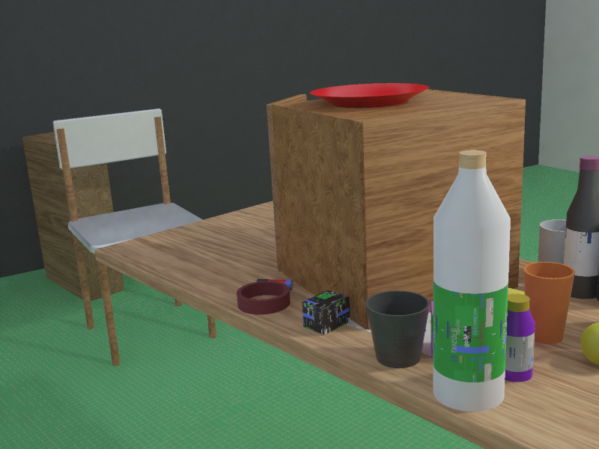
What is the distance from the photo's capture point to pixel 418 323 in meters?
0.928

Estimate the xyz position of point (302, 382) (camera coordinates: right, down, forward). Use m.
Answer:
(0.011, 0.529, 2.316)

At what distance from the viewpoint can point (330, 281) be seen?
1148 millimetres

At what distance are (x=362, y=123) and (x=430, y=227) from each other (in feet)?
0.692

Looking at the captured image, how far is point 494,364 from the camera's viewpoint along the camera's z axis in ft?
2.712

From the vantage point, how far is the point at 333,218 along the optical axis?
1.098m

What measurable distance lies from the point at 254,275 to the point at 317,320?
0.288 m

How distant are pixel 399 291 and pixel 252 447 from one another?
3.802 ft

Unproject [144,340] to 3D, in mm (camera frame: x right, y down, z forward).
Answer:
(-603, 451, 2690)

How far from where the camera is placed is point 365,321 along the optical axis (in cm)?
106.6

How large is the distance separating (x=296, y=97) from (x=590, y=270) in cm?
60.9

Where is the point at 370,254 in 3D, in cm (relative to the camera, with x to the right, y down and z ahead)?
(10.6, 4.5, 103.5)

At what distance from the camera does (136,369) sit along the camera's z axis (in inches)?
97.07

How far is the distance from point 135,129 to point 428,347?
200.3cm

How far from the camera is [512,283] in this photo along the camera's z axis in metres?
1.190

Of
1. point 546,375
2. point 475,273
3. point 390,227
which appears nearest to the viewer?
point 475,273

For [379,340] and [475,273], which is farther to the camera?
[379,340]

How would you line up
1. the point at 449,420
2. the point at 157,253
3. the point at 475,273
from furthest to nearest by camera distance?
the point at 157,253 > the point at 449,420 > the point at 475,273

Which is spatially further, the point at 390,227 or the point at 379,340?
the point at 390,227

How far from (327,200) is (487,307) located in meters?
0.376

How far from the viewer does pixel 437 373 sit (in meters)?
0.858

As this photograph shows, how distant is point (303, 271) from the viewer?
1236 mm

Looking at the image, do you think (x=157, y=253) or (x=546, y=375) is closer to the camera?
(x=546, y=375)
